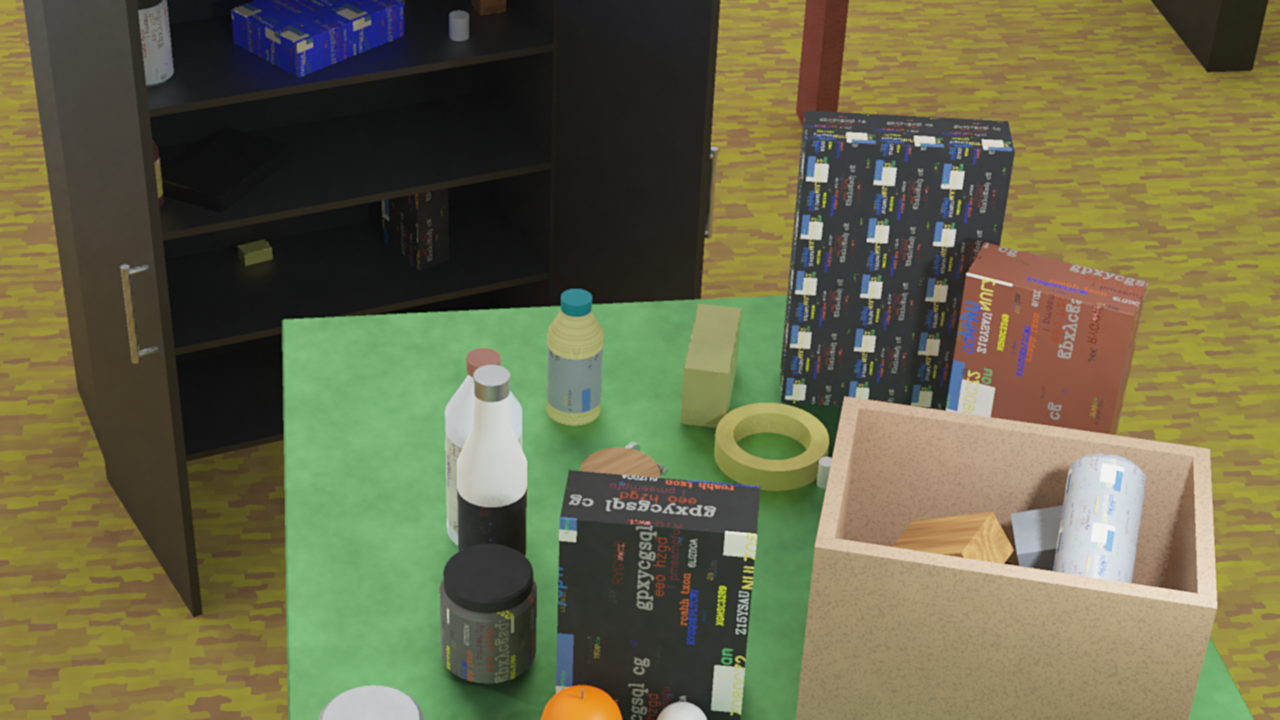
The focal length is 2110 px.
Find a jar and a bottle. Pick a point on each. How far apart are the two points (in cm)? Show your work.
Jar: at (1100, 518), depth ≈ 164.2 cm
Bottle: at (492, 470), depth ≈ 177.7 cm
Offset across the image ≈ 48.3 cm
Depth offset = 177.7 − 164.2 = 13.5 cm
Total distance = √(offset across the image² + depth offset²) = √(48.3² + 13.5²) = 50.2 cm
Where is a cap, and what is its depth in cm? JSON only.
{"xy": [823, 472], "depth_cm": 200.7}
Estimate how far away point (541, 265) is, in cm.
344.2
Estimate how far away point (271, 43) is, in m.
3.08
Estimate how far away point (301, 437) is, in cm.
205.2
